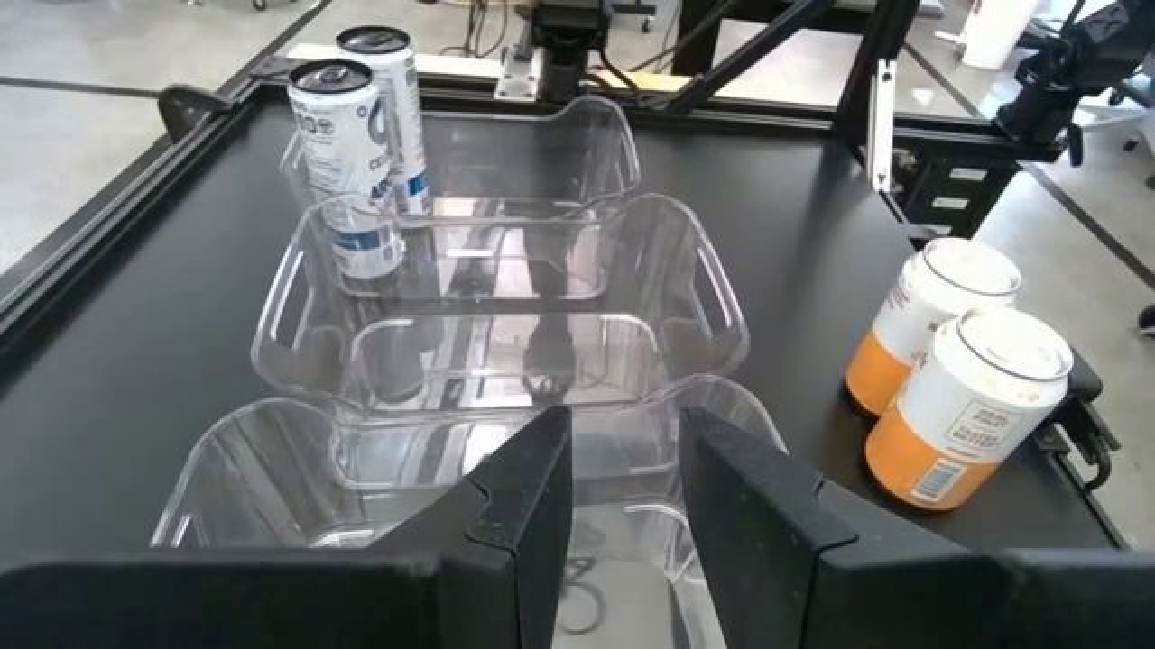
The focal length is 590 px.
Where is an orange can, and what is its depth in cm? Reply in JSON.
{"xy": [984, 388], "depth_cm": 28.8}
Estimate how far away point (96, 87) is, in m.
2.642
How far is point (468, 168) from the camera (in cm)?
59.3
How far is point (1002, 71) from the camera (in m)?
3.448
